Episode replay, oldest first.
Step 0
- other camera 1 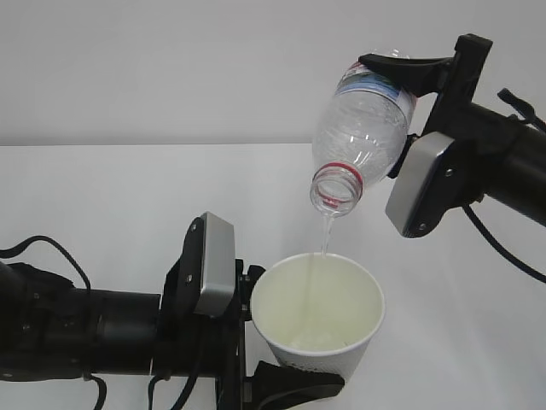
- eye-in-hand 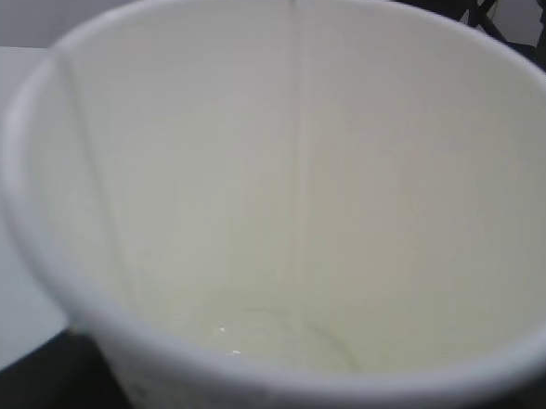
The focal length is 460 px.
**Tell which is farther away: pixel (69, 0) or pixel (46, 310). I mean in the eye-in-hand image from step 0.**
pixel (69, 0)

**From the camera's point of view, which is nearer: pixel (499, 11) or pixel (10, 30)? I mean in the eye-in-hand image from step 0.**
pixel (10, 30)

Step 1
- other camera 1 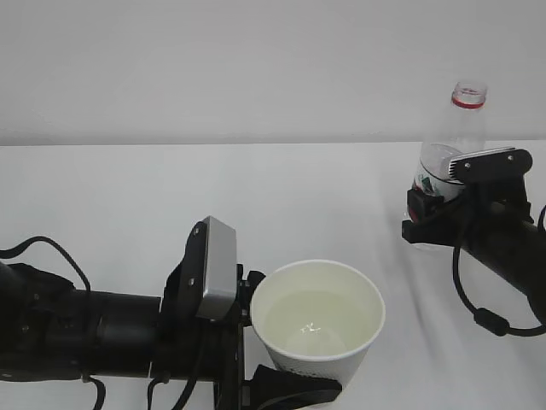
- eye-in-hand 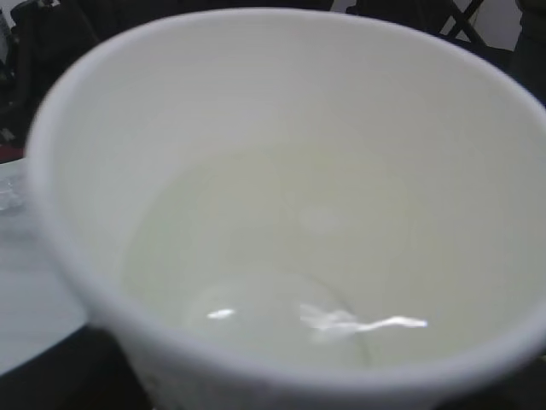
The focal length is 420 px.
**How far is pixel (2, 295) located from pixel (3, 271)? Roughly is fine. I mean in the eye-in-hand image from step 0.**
approx. 2 cm

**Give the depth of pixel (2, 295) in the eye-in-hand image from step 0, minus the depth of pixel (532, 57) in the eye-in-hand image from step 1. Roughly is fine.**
-8 cm

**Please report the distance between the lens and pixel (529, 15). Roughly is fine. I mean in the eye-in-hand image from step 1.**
approx. 32 cm

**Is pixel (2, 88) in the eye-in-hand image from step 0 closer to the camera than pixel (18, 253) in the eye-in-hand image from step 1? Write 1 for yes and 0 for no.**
0

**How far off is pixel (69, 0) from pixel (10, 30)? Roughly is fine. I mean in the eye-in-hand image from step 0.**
approx. 9 cm

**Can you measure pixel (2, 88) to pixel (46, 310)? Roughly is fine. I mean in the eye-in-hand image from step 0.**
approx. 34 cm

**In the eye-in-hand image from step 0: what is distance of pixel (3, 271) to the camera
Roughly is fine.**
approx. 28 cm

